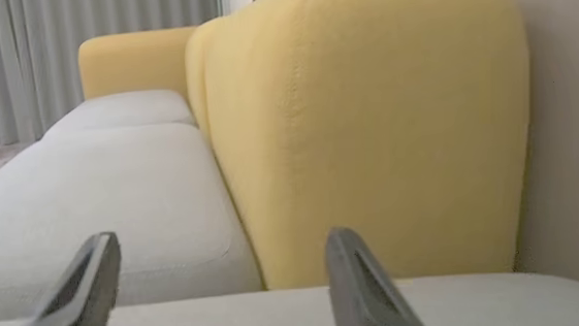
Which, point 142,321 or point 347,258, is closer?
point 347,258

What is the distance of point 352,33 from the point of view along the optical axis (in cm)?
56.0

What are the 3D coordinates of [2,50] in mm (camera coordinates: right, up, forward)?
(-1997, 800, 3381)

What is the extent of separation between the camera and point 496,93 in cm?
60.1

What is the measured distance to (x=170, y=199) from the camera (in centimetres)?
82.0

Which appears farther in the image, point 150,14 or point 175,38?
point 150,14

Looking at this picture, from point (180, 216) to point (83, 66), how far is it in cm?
236.7

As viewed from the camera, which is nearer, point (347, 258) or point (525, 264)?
point (347, 258)

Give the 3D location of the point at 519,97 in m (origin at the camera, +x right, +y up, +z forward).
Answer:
(0.252, 0.071, 0.611)

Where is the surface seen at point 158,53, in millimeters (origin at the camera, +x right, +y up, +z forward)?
(-722, 605, 2788)

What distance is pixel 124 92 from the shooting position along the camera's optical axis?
2808 mm

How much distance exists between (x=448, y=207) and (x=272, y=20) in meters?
0.30

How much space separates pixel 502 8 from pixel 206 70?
1061mm

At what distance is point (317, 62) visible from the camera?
56.3 centimetres

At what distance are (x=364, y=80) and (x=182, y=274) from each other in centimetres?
31.9

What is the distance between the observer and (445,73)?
0.58 metres

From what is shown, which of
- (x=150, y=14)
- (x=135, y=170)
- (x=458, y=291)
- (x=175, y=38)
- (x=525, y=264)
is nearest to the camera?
(x=458, y=291)

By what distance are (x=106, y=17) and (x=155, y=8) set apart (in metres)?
0.34

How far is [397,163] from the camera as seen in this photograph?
1.947 feet

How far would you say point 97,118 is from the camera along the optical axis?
184.4 centimetres

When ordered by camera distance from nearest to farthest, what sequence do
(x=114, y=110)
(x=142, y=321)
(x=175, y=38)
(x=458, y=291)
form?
(x=142, y=321)
(x=458, y=291)
(x=114, y=110)
(x=175, y=38)

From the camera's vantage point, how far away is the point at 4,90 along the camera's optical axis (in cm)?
342.9

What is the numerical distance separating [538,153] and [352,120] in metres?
0.24
